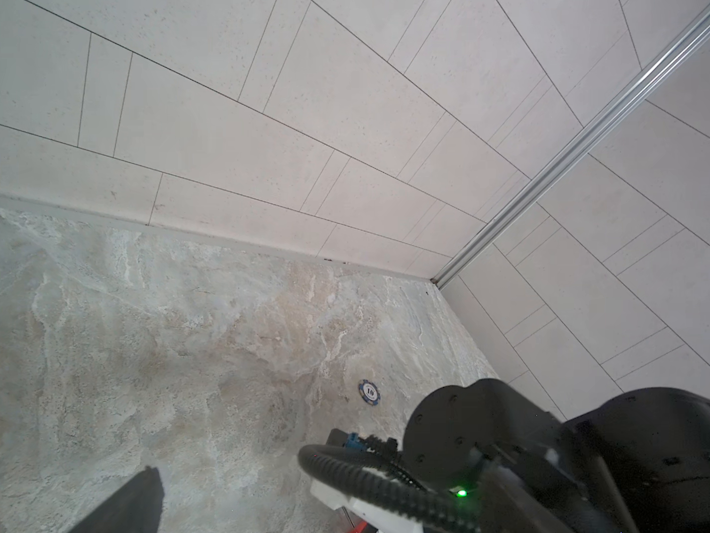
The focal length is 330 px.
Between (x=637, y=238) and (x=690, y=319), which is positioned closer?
(x=690, y=319)

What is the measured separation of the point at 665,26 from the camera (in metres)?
0.725

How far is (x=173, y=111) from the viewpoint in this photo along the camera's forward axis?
412mm

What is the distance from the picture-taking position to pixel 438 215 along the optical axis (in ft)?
2.718

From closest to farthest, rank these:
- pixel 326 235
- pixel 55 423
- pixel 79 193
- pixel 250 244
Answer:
pixel 55 423 → pixel 79 193 → pixel 250 244 → pixel 326 235

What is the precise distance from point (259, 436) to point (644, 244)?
0.831m

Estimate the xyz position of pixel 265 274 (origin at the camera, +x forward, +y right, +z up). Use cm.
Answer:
(55.1, -15.5, -1.4)

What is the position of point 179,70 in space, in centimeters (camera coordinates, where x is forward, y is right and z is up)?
(38.9, -20.8, 21.4)

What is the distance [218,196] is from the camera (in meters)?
0.518

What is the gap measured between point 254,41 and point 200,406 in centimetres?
40.0

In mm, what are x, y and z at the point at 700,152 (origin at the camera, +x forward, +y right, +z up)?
(728, 641, 196)

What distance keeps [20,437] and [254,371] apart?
0.227 meters

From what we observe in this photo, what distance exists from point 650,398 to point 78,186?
585 mm

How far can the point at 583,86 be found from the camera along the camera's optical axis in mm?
737

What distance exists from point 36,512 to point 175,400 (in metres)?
0.130

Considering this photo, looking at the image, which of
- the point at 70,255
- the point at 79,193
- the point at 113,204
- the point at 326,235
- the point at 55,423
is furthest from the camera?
the point at 326,235

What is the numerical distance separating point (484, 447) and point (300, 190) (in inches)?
19.61

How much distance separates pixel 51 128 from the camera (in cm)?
35.7

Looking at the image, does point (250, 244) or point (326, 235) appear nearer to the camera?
point (250, 244)

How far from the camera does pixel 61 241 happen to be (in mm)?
361

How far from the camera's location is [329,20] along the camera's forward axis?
0.435m

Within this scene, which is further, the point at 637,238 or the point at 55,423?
the point at 637,238

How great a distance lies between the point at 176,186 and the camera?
47.4cm
